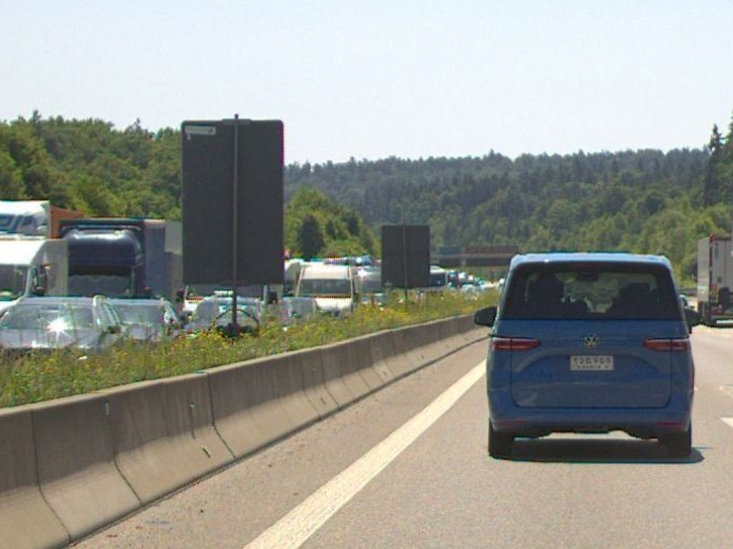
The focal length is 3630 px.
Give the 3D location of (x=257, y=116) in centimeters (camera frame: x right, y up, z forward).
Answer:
(-134, 193, 4483)

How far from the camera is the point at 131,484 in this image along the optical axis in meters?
23.3

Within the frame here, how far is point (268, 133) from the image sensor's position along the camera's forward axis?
4487 centimetres

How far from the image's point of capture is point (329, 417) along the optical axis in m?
39.3

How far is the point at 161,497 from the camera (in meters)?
24.2

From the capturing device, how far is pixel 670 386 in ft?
102

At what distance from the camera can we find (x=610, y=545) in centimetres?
2158

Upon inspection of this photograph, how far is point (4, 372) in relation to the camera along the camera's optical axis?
74.4 ft

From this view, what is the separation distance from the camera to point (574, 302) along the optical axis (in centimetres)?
3122

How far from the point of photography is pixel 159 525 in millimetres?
23504
